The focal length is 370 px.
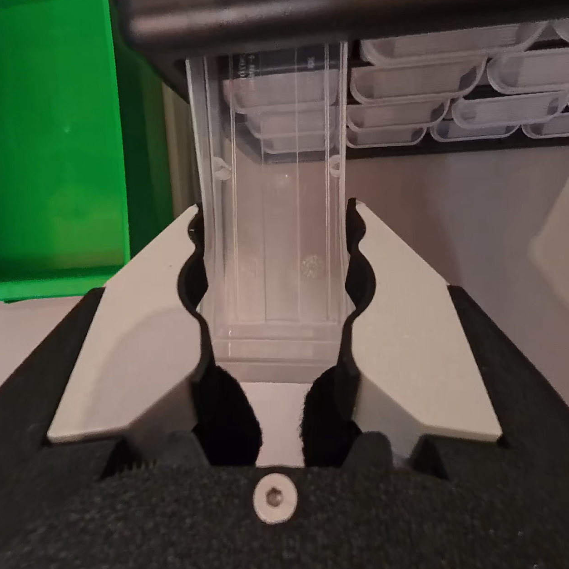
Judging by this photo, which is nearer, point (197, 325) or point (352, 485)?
point (352, 485)

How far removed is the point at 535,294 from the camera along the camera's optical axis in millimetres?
298

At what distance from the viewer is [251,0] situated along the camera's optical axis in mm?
92

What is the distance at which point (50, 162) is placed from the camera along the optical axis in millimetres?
326

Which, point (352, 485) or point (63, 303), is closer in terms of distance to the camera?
point (352, 485)

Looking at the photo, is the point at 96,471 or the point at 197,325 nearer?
the point at 96,471

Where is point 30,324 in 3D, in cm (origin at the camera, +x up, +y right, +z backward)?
(-3.5, -24.5, -35.6)

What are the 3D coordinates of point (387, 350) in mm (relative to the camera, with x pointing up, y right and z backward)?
(-13, 21, -78)

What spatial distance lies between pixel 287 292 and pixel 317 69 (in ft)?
0.28

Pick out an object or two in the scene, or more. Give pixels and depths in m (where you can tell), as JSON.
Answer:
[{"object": "white table", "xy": [553, 280], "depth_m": 0.295}, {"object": "clear plastic drawer", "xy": [273, 233]}]

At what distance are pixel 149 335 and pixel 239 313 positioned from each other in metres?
0.07

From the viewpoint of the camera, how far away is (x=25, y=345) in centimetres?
36.0

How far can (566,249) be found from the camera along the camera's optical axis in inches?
11.41

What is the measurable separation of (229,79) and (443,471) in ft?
0.42

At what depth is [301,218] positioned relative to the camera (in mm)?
144

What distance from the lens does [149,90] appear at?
0.27m

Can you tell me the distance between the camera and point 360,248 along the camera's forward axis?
108mm

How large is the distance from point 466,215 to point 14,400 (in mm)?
310
